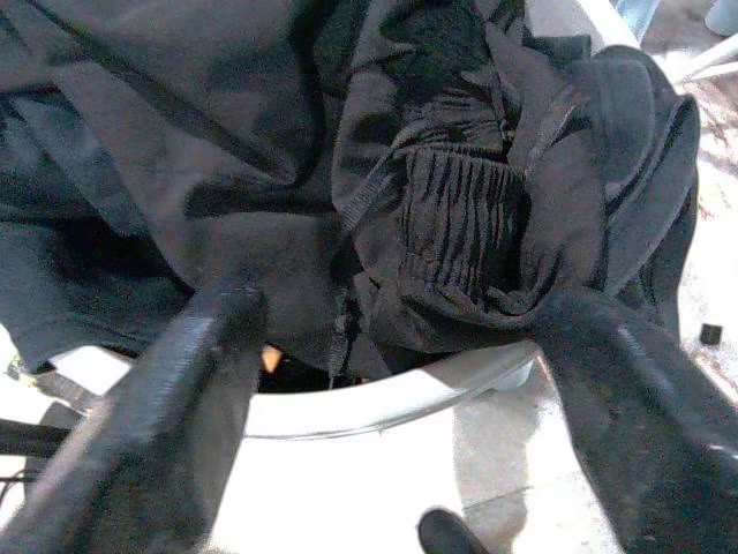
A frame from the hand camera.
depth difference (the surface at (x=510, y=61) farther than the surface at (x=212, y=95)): 2.8 centimetres
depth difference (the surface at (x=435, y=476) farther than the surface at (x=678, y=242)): 49.7 centimetres
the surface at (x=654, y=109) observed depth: 17.2 centimetres
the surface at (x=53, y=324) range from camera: 18.0 centimetres
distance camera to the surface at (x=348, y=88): 18.7 centimetres
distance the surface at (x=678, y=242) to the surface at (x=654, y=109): 5.1 centimetres
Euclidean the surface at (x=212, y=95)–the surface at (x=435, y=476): 62.9 centimetres
